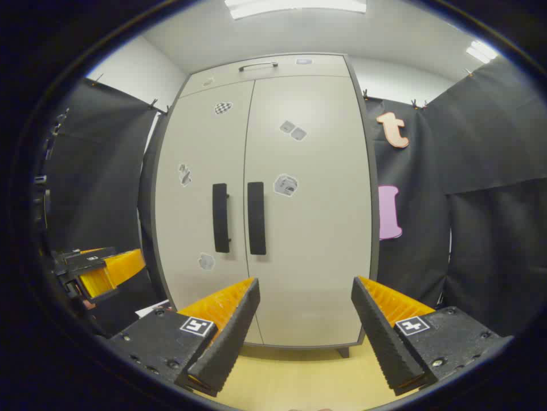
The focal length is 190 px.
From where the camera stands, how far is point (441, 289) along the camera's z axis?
2.287ft

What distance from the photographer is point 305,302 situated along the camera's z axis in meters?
0.35

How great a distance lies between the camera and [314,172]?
34.8 centimetres

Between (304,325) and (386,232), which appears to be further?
(386,232)

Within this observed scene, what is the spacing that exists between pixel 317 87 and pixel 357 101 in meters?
0.11

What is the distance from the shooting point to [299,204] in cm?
35.1

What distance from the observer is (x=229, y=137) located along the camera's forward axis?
0.38 meters

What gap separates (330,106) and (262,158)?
0.21 meters

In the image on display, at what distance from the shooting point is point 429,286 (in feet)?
2.37

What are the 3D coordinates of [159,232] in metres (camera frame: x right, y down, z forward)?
(-0.299, 0.074, 0.401)

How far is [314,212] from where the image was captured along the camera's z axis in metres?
0.35

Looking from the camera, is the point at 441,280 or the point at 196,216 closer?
the point at 196,216

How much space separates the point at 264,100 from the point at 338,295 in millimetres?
539

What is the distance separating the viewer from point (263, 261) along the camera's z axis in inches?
14.27

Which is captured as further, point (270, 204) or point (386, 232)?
point (386, 232)

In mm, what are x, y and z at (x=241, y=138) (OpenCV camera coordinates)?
(-76, -167, 378)

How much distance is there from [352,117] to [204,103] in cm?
39.2

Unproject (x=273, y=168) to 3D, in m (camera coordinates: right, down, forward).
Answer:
(-0.002, -0.085, 0.362)

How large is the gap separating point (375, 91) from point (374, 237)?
1186 millimetres

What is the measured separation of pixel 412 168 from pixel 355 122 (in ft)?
2.47

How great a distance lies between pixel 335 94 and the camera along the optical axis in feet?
1.13
